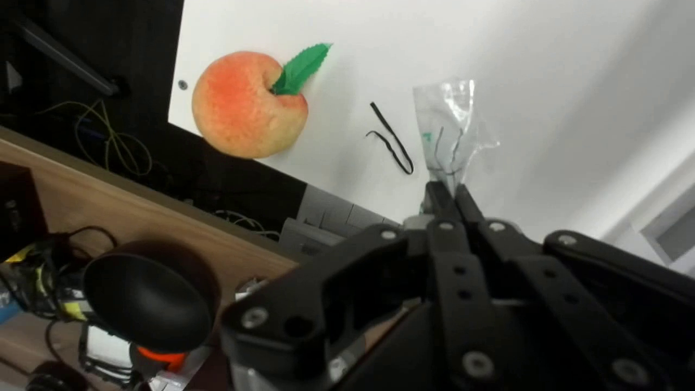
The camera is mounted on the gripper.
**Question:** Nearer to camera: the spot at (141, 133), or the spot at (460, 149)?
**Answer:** The spot at (460, 149)

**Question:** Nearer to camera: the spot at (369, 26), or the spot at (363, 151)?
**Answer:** The spot at (369, 26)

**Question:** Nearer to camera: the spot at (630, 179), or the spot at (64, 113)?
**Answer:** The spot at (630, 179)

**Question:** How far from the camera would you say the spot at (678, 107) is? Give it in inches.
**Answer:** 9.7 inches

